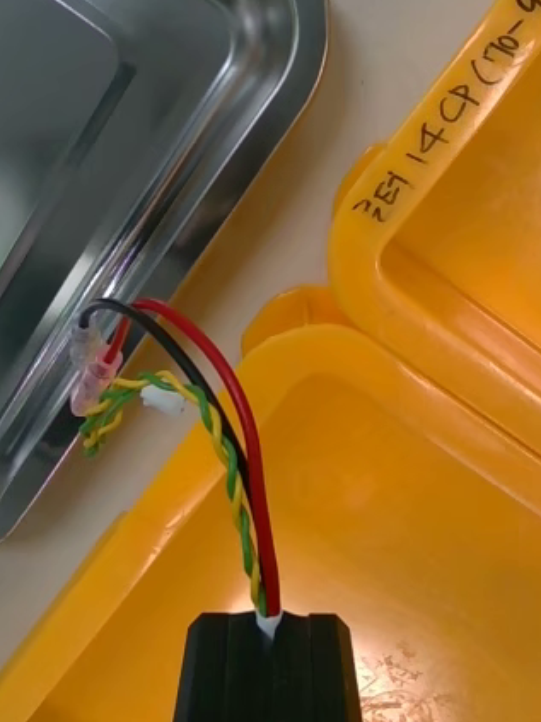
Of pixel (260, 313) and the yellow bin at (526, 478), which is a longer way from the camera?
pixel (260, 313)
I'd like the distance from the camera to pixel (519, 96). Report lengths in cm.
22.1 cm
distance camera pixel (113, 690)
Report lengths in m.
0.321 m
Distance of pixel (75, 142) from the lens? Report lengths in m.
0.228 m
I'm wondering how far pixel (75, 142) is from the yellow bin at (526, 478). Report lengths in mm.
182 mm
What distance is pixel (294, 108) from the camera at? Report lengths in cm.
19.5 cm
